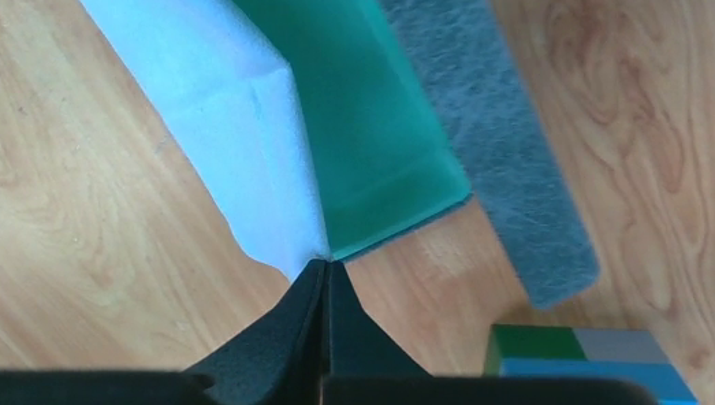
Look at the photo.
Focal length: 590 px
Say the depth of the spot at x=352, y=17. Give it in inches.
About 7.0 in.

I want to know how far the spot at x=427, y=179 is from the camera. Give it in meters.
About 0.196 m.

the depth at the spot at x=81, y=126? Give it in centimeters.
About 19.7 cm.

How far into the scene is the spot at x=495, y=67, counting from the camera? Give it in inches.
About 4.1 in.

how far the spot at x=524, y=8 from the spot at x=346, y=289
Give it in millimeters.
About 110 mm.

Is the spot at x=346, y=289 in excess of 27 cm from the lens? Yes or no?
No.

